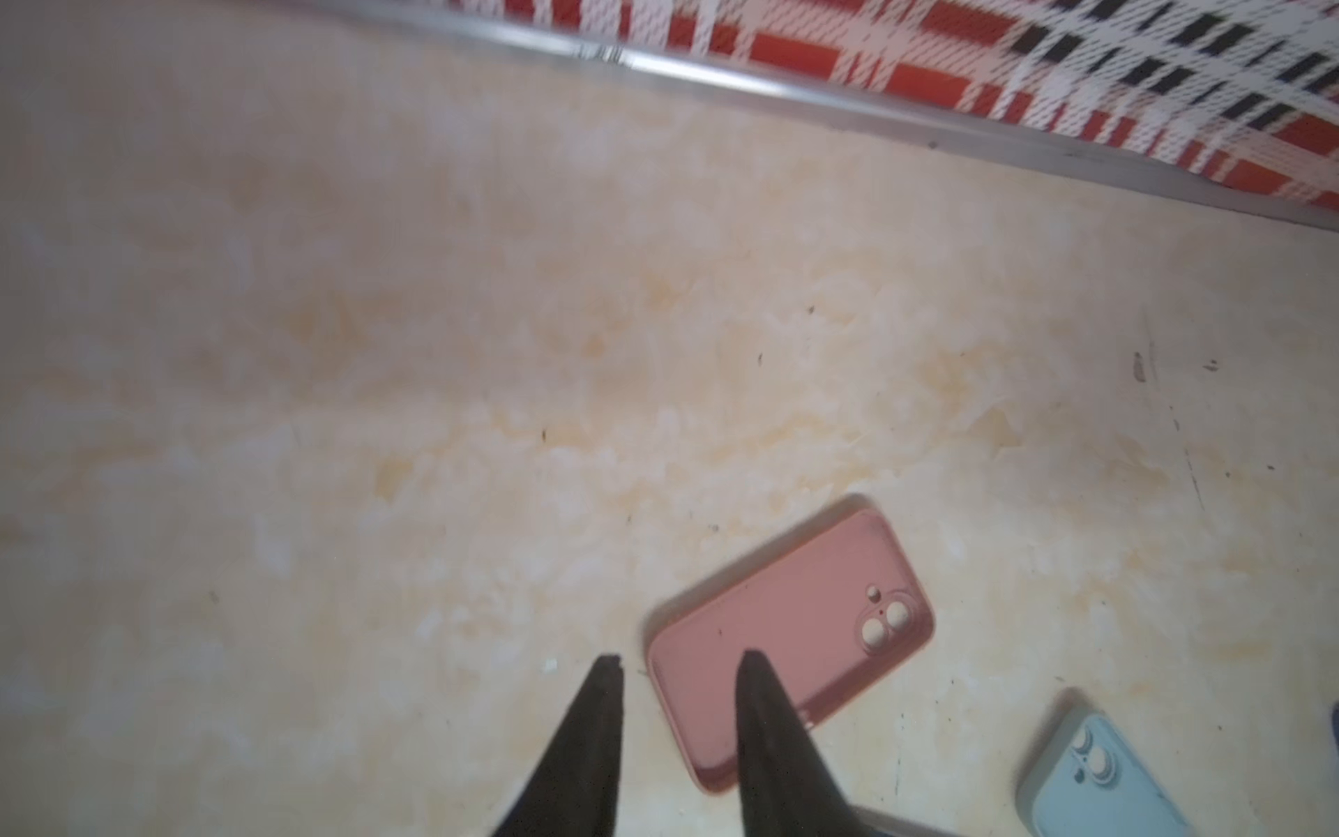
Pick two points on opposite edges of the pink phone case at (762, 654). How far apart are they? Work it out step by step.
Real size ≈ 15.2 cm
Edges: (669, 723), (902, 554)
Size in the image = sqrt((902 - 669)^2 + (723 - 554)^2) = 288 px
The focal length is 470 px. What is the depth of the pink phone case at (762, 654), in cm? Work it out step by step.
Distance from the camera = focal length * real size / size in the image = 470 * 15.2 / 288 = 24.8 cm
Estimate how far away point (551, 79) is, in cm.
28.5
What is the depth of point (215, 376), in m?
0.21
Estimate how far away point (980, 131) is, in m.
0.38
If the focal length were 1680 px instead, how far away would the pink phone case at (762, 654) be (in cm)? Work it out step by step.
Distance from the camera = focal length * real size / size in the image = 1680 * 15.2 / 288 = 88.7 cm
